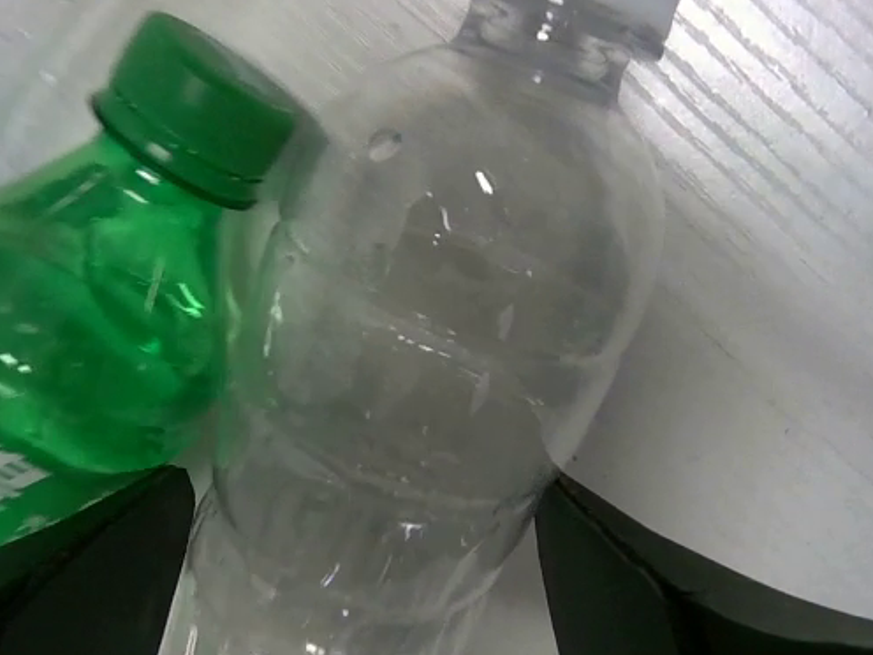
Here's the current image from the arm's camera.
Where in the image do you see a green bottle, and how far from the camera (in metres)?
(39, 363), 0.118 metres
